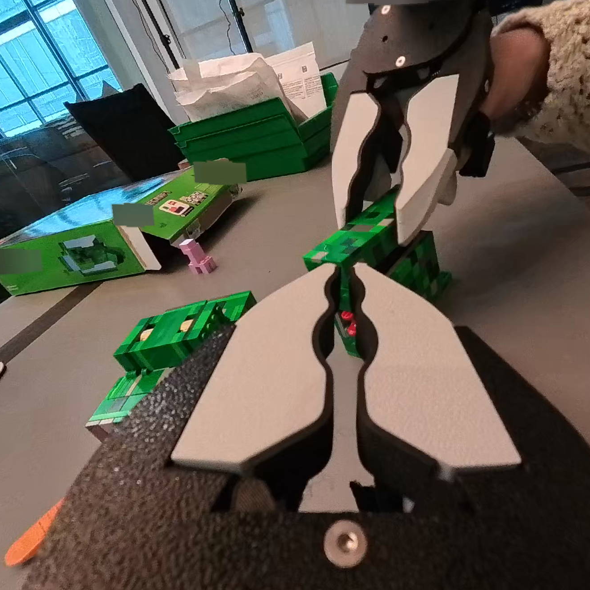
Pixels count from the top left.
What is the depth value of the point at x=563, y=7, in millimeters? 211 millimeters
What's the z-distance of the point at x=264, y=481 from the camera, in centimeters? 6.7 centimeters
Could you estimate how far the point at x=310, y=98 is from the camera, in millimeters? 742 millimeters
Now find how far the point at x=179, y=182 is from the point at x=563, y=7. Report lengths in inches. 19.0 inches
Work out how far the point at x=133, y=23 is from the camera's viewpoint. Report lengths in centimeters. 380.2 centimeters
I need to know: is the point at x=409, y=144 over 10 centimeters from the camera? Yes
